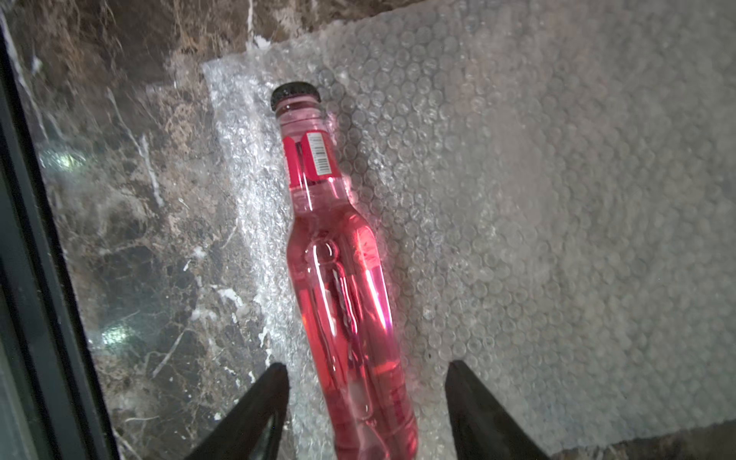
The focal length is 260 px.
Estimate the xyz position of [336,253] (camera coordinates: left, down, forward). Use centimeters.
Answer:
(1.6, 1.2, 13.6)

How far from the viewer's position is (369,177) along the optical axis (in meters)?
0.178

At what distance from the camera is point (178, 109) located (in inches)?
7.02

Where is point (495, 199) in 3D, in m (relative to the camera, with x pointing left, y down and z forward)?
(-0.088, -0.018, 0.176)

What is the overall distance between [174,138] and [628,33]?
307 mm

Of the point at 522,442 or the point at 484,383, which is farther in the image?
the point at 484,383

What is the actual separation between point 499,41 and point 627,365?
0.748ft

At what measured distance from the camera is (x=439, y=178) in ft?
0.579

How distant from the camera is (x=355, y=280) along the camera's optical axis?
0.448ft

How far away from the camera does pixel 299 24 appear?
171 millimetres

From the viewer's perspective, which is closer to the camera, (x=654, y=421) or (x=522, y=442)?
(x=522, y=442)

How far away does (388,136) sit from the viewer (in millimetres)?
175

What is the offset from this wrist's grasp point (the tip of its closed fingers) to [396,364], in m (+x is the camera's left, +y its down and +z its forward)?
(-0.017, 0.022, 0.053)

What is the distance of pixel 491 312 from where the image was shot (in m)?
0.184

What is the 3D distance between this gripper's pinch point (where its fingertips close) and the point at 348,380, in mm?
50

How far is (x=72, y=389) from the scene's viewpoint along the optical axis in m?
0.200

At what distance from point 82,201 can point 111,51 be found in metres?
0.100

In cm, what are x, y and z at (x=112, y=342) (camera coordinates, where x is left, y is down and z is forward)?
(19.4, 8.1, 19.6)

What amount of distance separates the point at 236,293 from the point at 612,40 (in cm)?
29.8

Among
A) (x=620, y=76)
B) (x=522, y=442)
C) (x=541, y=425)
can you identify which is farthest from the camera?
(x=541, y=425)

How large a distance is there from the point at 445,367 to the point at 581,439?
11.3cm

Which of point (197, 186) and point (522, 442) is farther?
point (197, 186)

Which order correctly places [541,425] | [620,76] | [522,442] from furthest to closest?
[541,425] > [620,76] > [522,442]

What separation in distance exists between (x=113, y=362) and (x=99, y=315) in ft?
0.115

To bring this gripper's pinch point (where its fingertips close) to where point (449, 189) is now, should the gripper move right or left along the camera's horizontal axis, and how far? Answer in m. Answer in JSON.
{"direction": "right", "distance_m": 0.056}

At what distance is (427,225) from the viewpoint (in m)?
0.180

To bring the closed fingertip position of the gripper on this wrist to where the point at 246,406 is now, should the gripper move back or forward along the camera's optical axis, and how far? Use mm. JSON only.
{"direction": "back", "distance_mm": 24}
